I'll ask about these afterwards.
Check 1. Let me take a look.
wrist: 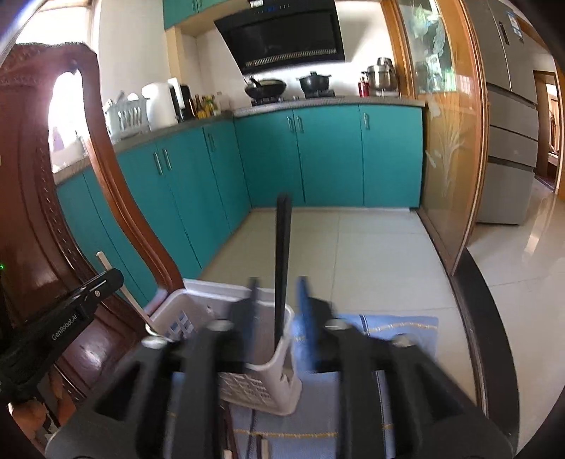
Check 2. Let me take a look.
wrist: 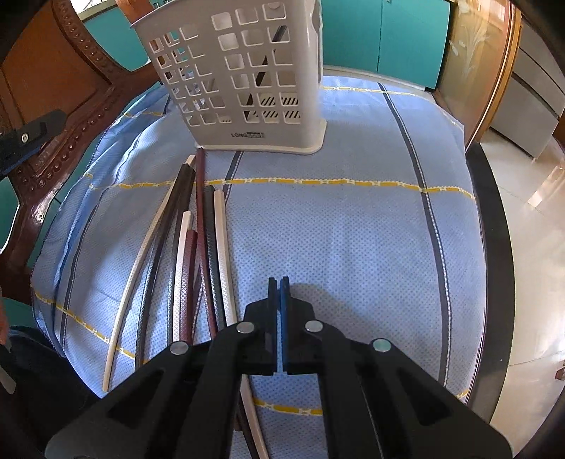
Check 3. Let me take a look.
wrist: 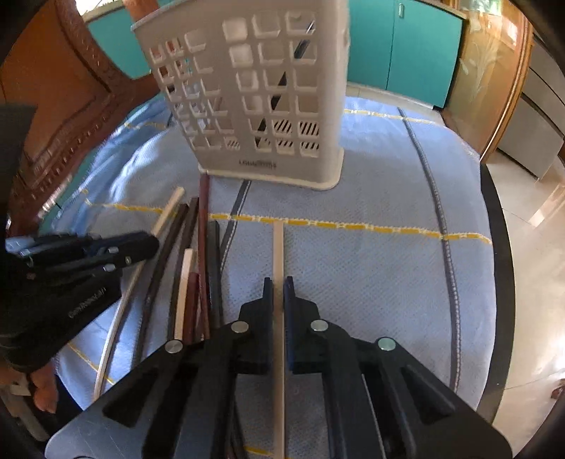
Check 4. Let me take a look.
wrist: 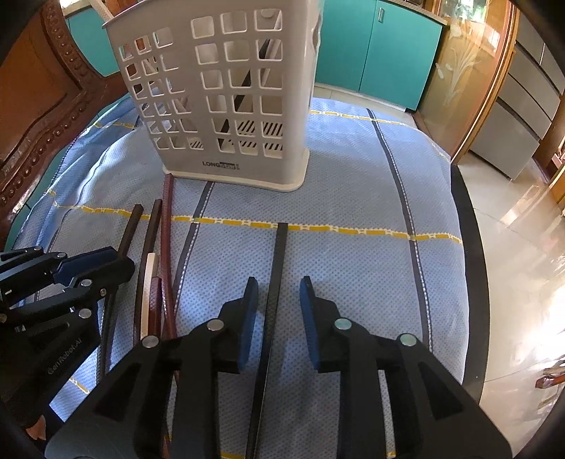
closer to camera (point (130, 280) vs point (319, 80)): point (130, 280)
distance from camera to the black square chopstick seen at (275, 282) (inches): 5.1
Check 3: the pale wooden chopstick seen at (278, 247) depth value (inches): 5.7
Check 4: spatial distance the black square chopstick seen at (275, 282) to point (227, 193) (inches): 3.3
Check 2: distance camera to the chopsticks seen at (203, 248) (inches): 5.9
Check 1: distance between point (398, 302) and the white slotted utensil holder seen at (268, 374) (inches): 34.3
